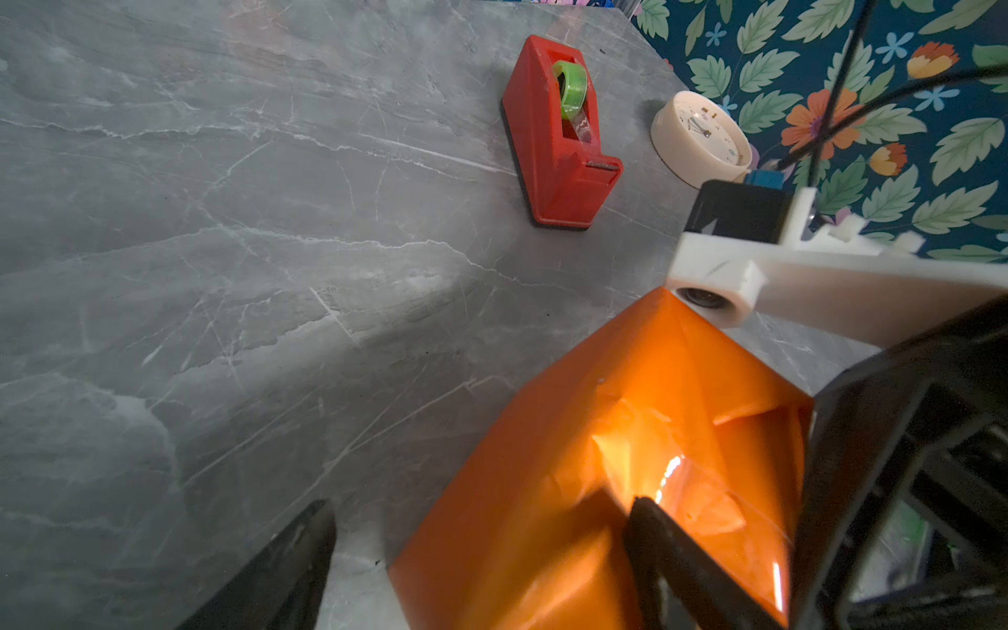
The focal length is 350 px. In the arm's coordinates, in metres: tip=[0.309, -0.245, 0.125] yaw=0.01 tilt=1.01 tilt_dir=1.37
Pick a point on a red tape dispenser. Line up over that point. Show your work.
Red tape dispenser: pixel (551, 103)
Where the gripper would land: (412, 525)
Gap right in the image: about 0.078 m
Gap up in the image: about 0.286 m
Image right, in the arm's axes = (cos(yaw), sin(yaw)) = (cos(0.01), sin(0.01)) = (1.000, 0.010)
Image up, in the arm's axes = (-sin(yaw), cos(yaw)) = (-0.010, 1.000)
Move = gap right * image right + gap up * image up = 0.078 * (1.000, 0.010) + 0.286 * (-0.010, 1.000) = (0.075, 0.287) m
Goal = tip + move = (0.309, -0.245) + (0.075, 0.287) = (0.384, 0.042) m
Distance to move = sqrt(0.075^2 + 0.287^2) = 0.297 m
Already lined up (within 0.02 m)? 0.297 >= 0.02, so no
